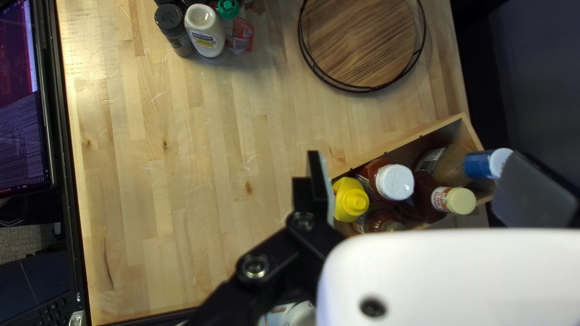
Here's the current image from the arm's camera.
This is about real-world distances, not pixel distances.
The estimated distance from point x=335, y=260 to point x=319, y=120 is 54.0 cm.
Of point x=292, y=36 and point x=335, y=260, the one in front from the camera's view is point x=335, y=260.
From the lens, point x=570, y=195 is about 11.6 cm away.
